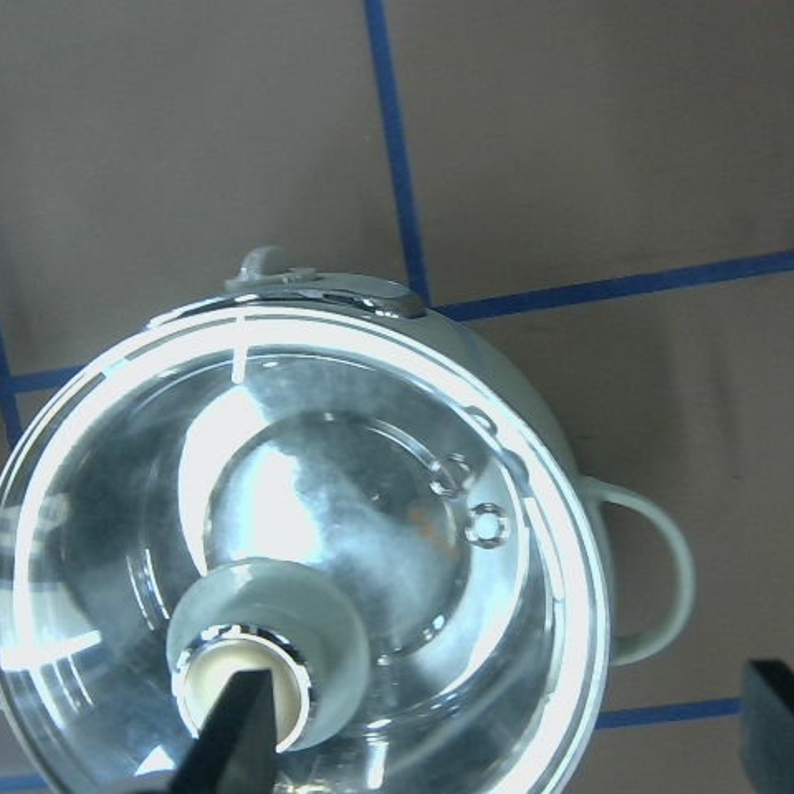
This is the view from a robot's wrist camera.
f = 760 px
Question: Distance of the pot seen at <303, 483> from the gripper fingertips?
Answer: 200 millimetres

